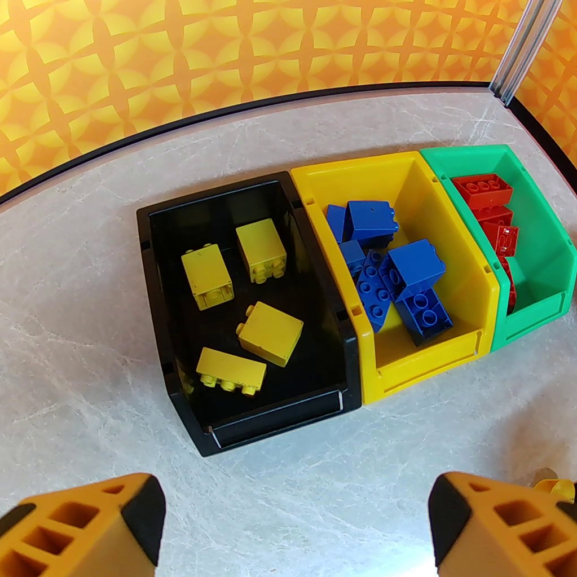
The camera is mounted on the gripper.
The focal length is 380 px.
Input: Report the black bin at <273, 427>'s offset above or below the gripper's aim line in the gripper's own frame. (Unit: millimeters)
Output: down by 107 millimeters
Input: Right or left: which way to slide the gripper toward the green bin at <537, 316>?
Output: right
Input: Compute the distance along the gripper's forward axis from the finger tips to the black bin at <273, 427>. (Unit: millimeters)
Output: 124 millimeters
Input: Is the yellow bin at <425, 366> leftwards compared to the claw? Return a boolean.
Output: false
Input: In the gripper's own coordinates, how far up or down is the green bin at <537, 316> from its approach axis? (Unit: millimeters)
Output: down by 59 millimeters
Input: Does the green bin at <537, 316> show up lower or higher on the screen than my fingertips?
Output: higher
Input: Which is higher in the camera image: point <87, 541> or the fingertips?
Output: the fingertips
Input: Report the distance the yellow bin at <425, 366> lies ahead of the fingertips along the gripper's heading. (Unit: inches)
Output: 5.9 inches
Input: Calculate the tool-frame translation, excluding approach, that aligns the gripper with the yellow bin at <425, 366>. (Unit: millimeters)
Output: right by 114 millimeters, down by 80 millimeters
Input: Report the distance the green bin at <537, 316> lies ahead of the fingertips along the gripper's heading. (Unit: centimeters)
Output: 18.0 centimeters
